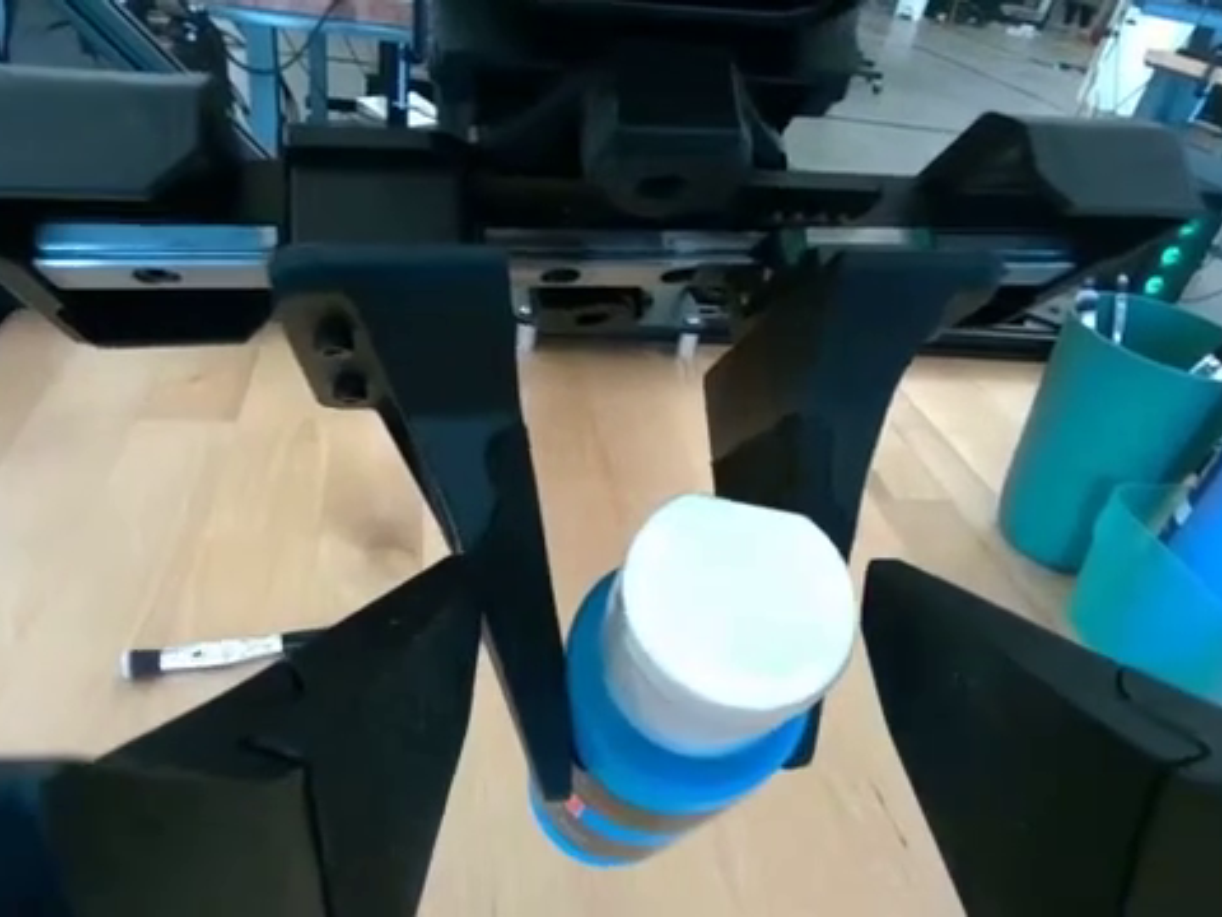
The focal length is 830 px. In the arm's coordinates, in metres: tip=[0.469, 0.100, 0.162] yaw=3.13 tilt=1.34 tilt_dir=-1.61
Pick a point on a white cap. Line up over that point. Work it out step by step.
White cap: pixel (729, 627)
Where the gripper would land: (684, 593)
Offset right in the image ~ 0.002 m
Offset up in the image ~ -0.016 m
Image right, in the arm's axes = (cos(yaw), sin(yaw)) = (cos(3.13), sin(3.13)) = (-1.000, 0.012)
Image up, in the arm's axes = (-sin(yaw), cos(yaw)) = (-0.012, -1.000)
Move = offset right * image right + offset up * image up = 0.002 * (-1.000, 0.012) + (-0.016) * (-0.012, -1.000) = (-0.002, 0.016) m
New position = tip + move = (0.469, 0.100) + (-0.002, 0.016) = (0.467, 0.116) m
Distance to move = sqrt((-0.002)**2 + 0.016**2) = 0.016 m
Lined up already (within 0.02 m)? 0.016 < 0.02, so yes
